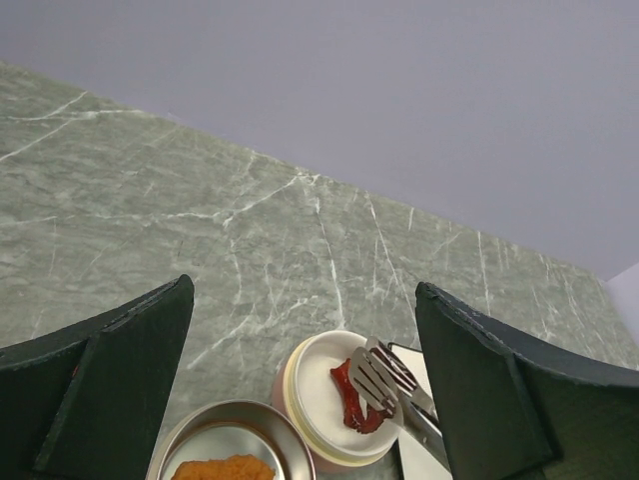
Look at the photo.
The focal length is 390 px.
**Question:** Left or right of the gripper: the metal bowl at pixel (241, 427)? Reply in plain English.
**Answer:** Relative to the end effector, the metal bowl falls on the left.

